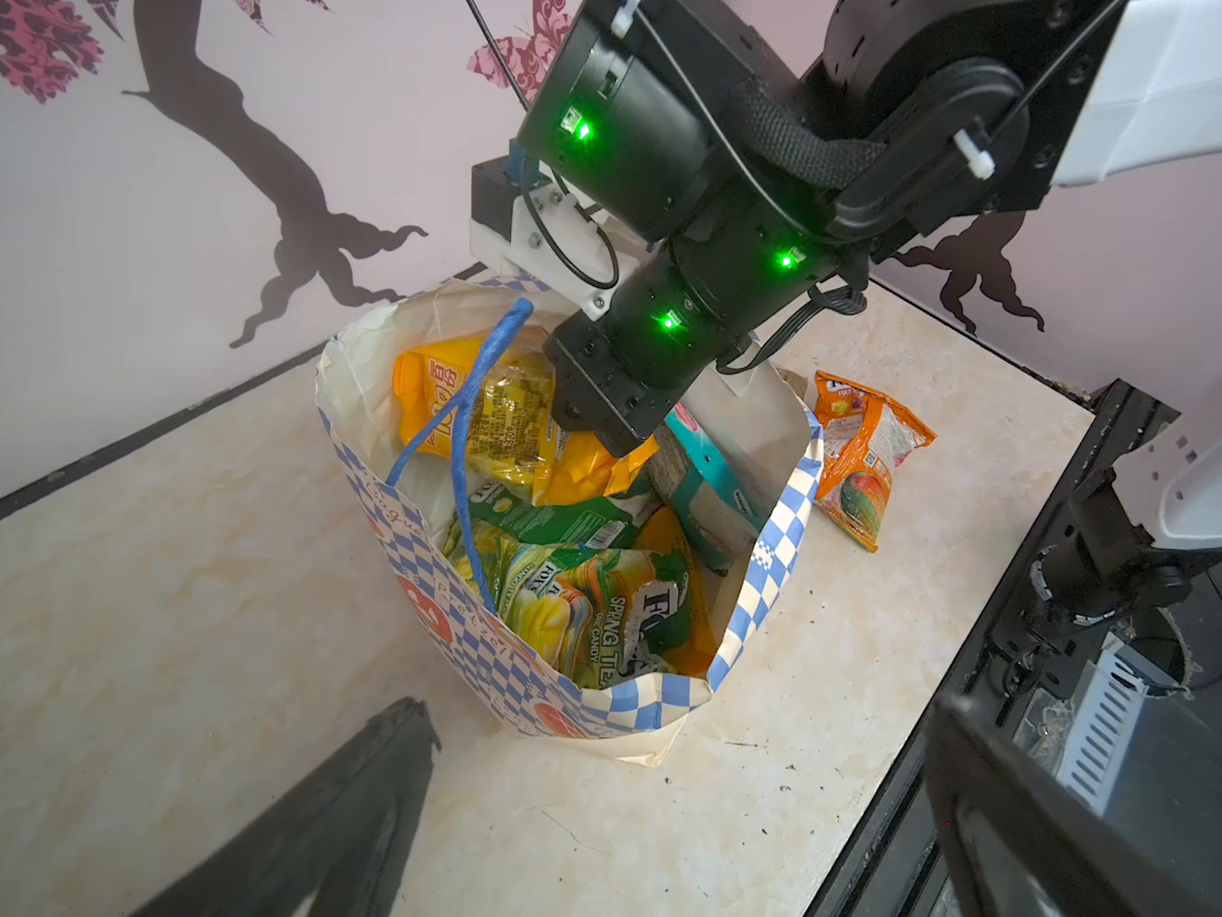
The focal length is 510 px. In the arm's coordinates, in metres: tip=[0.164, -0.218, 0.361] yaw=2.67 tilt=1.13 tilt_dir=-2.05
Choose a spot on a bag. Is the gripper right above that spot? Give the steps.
Bag: pixel (630, 714)
Going straight down, the gripper lands at: (655, 830)
Offset right in the image ≈ -0.012 m
Offset up in the image ≈ 0.028 m
Image right, in the arm's axes = (cos(yaw), sin(yaw)) = (cos(2.67), sin(2.67)) = (-0.891, 0.454)
Image up, in the arm's axes = (-sin(yaw), cos(yaw)) = (-0.454, -0.891)
Move = offset right × image right + offset up × image up = -0.012 × (-0.891, 0.454) + 0.028 × (-0.454, -0.891) = (-0.002, -0.030) m
Goal = tip + move = (0.164, -0.218) + (-0.002, -0.030) = (0.162, -0.248) m
Distance to move = √((-0.002)² + (-0.030)²) = 0.030 m
Lined up (within 0.02 m)? 0.030 ≥ 0.02, so no
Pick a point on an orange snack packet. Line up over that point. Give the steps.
Orange snack packet: pixel (874, 431)
Going straight down, the gripper lands at: (655, 830)
Offset right in the image ≈ 0.204 m
Offset up in the image ≈ 0.284 m
Image right, in the arm's axes = (cos(yaw), sin(yaw)) = (cos(2.67), sin(2.67)) = (-0.891, 0.454)
Image up, in the arm's axes = (-sin(yaw), cos(yaw)) = (-0.454, -0.891)
Move = offset right × image right + offset up × image up = 0.204 × (-0.891, 0.454) + 0.284 × (-0.454, -0.891) = (-0.311, -0.160) m
Goal = tip + move = (0.164, -0.218) + (-0.311, -0.160) = (-0.147, -0.378) m
Distance to move = √((-0.311)² + (-0.160)²) = 0.350 m
Lined up already (within 0.02 m)? 0.350 ≥ 0.02, so no
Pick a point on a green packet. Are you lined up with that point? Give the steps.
Green packet: pixel (599, 523)
Going straight down, the gripper lands at: (655, 830)
Offset right in the image ≈ -0.052 m
Offset up in the image ≈ 0.204 m
Image right, in the arm's axes = (cos(yaw), sin(yaw)) = (cos(2.67), sin(2.67)) = (-0.891, 0.454)
Image up, in the arm's axes = (-sin(yaw), cos(yaw)) = (-0.454, -0.891)
Move = offset right × image right + offset up × image up = -0.052 × (-0.891, 0.454) + 0.204 × (-0.454, -0.891) = (-0.046, -0.205) m
Goal = tip + move = (0.164, -0.218) + (-0.046, -0.205) = (0.118, -0.423) m
Distance to move = √((-0.046)² + (-0.205)²) = 0.210 m
Lined up (within 0.02 m)? 0.210 ≥ 0.02, so no
